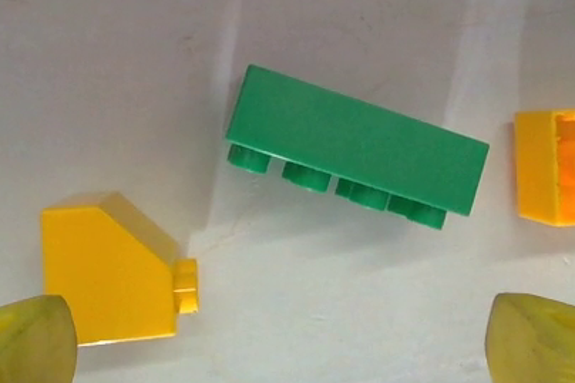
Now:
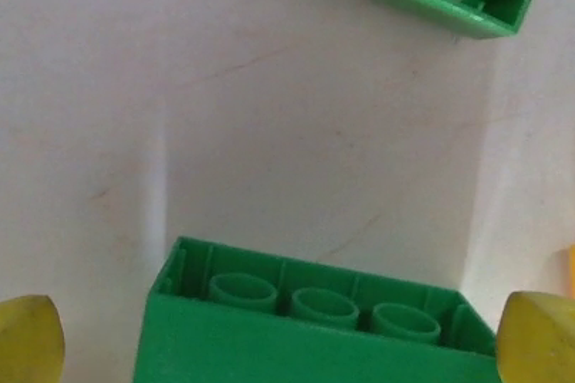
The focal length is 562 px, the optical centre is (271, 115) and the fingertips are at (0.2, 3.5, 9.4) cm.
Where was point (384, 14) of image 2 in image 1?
out of view
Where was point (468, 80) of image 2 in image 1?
out of view
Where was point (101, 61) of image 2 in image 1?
out of view
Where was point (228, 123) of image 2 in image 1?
[285, 0]
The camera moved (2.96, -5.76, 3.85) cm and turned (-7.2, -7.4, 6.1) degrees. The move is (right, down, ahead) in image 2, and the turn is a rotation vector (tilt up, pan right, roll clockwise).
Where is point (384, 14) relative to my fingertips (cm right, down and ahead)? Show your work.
Match in image 1: out of view, so can't triangulate
Estimated depth ≈ 11.8 cm
Right of the camera = (x - centre x) · depth / focal length = (384 - 271) · 11.8 / 562 = 2.4 cm
Down from the camera = (y - centre y) · depth / focal length = (14 - 115) · 11.8 / 562 = -2.1 cm
Offset = (right, down, depth) - fingertips = (2.4, -2.1, 11.8) - (0.2, 3.5, 9.4) = (2.2, -5.6, 2.4) cm
Would the fingertips close on that exact spot? no
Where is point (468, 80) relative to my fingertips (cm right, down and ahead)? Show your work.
Match in image 1: out of view, so can't triangulate
Estimated depth ≈ 11.9 cm
Right of the camera = (x - centre x) · depth / focal length = (468 - 271) · 11.9 / 562 = 4.2 cm
Down from the camera = (y - centre y) · depth / focal length = (80 - 115) · 11.9 / 562 = -0.7 cm
Offset = (right, down, depth) - fingertips = (4.2, -0.7, 11.9) - (0.2, 3.5, 9.4) = (4.0, -4.2, 2.5) cm
Would the fingertips close on that exact spot? no
